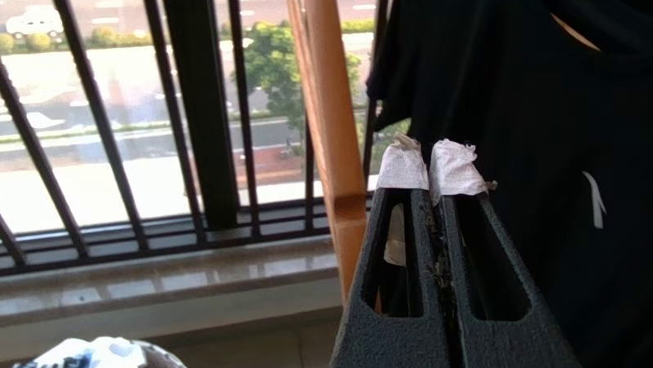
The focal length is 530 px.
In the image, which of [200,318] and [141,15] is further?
[200,318]

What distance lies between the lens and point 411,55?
1.874 feet

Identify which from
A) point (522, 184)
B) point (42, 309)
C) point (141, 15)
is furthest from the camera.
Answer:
point (42, 309)

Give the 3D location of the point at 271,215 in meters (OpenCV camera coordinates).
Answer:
(-0.128, 0.073, 1.284)

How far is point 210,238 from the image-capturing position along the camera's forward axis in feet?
4.136

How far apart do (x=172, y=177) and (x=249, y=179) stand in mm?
168

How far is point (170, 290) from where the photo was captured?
1243 millimetres

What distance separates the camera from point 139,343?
3.571 ft

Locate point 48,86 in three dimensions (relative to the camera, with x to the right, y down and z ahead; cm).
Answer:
(-48.3, -17.1, 97.3)

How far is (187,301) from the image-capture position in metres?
1.302

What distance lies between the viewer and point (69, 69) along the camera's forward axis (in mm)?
953

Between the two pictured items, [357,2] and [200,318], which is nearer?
[357,2]

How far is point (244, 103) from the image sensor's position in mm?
1039

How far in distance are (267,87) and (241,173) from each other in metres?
0.247

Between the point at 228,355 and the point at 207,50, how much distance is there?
0.822 m

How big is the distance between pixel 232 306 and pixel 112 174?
44.1cm

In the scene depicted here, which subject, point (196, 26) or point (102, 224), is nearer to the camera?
point (196, 26)

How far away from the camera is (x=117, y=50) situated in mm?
945

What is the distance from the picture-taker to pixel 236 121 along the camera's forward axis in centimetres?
109.2

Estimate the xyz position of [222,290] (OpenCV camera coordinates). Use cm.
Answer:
(-23.6, 24.8, 126.1)

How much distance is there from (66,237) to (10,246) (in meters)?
0.105

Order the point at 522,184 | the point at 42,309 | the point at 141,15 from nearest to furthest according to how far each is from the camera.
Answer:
the point at 522,184 < the point at 141,15 < the point at 42,309

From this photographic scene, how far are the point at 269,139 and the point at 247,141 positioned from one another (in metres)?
0.047
